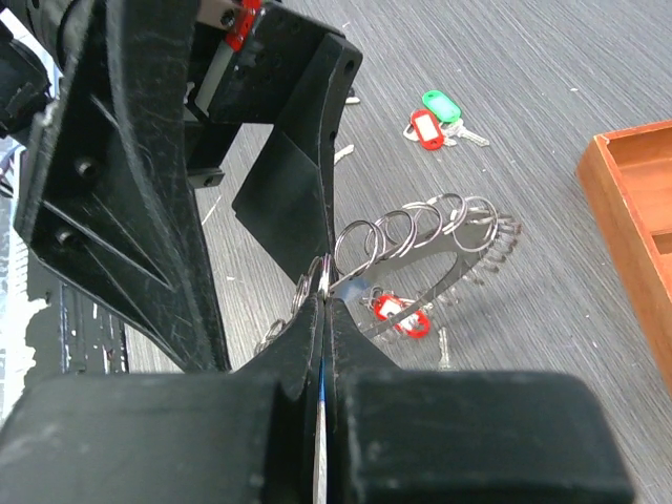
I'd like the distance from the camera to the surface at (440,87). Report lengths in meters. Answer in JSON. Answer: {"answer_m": 0.432}
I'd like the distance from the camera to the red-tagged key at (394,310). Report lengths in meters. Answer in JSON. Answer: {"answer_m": 0.341}
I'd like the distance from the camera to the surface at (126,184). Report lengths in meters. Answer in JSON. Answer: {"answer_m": 0.128}
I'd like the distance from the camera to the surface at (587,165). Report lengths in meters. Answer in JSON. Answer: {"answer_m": 0.336}
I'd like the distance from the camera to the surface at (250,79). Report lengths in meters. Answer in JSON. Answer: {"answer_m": 0.161}
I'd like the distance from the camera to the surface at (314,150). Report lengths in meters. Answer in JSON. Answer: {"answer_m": 0.185}
